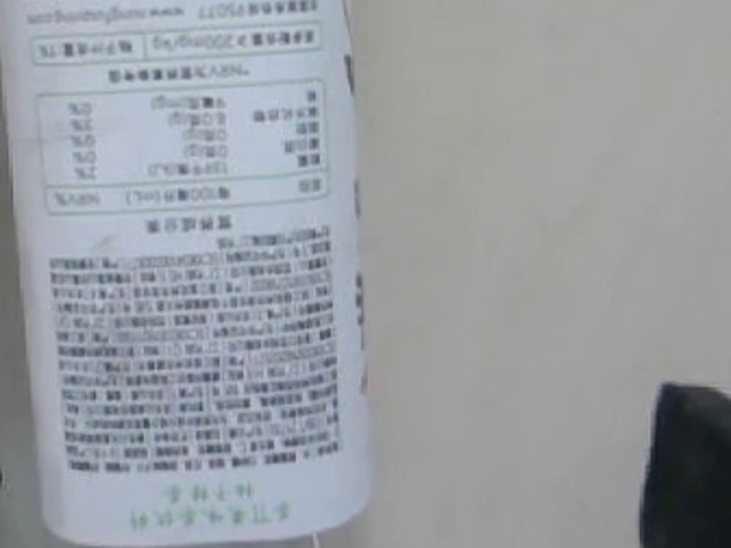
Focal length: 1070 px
* **measured fingertip distance to the bottle at (183, 196):** 0.06 m.
